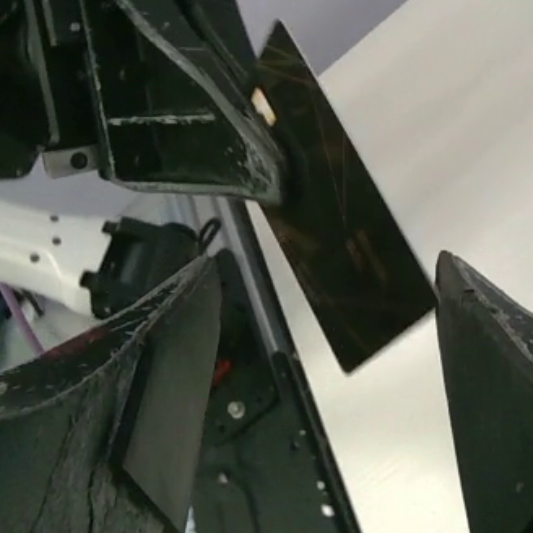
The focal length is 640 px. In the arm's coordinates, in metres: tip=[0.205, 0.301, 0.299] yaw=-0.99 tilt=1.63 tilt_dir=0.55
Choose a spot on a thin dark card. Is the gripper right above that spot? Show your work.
Thin dark card: pixel (361, 275)
Where the gripper would land: (373, 309)
Error right in the picture ≈ 0.000 m
Error up in the picture ≈ 0.009 m
Picture right, in the arm's axes = (cos(yaw), sin(yaw)) = (cos(-0.99), sin(-0.99)) = (0.549, -0.836)
Picture up, in the arm's axes = (-sin(yaw), cos(yaw)) = (0.836, 0.549)
Move = error right × picture right + error up × picture up = 0.000 × (0.549, -0.836) + 0.009 × (0.836, 0.549) = (0.008, 0.005) m
Target = tip + move = (0.205, 0.301) + (0.008, 0.005) = (0.213, 0.306) m
Distance to move = √(0.008² + 0.005²) = 0.009 m
Lined up (within 0.02 m)? 0.009 < 0.02, so yes
